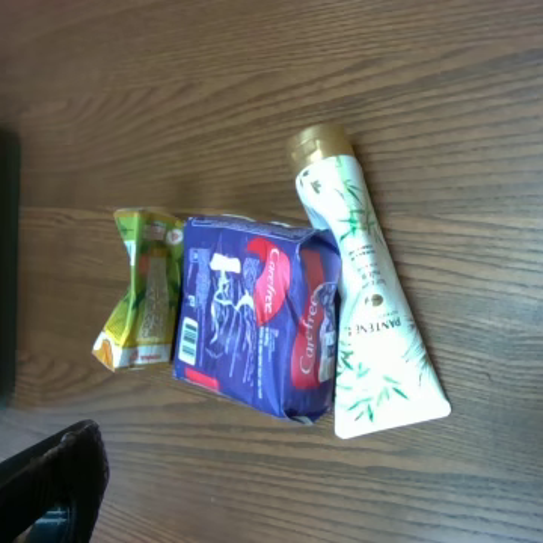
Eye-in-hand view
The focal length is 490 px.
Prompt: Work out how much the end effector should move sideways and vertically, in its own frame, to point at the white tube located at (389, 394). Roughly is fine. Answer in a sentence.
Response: In the end effector's frame, pointing the fingers straight at the white tube located at (389, 394) calls for a shift of 0.03 metres to the right and 0.13 metres down.

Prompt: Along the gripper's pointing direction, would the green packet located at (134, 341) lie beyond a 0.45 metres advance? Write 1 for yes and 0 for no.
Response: 0

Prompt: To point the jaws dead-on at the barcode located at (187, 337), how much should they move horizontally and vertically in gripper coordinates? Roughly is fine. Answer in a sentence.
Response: Aligning the claw with the barcode located at (187, 337) in the gripper frame takes 0.11 metres to the left and 0.12 metres down.

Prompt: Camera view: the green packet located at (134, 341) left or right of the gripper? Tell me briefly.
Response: Left for the green packet located at (134, 341).

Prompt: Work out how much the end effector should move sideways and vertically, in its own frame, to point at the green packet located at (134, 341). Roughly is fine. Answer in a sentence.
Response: It's 0.17 metres to the left and 0.15 metres down in the gripper's frame.

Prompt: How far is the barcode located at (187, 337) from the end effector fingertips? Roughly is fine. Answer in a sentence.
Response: The gap is 0.29 metres.

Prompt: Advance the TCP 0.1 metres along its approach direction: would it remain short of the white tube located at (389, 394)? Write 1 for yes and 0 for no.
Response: 1

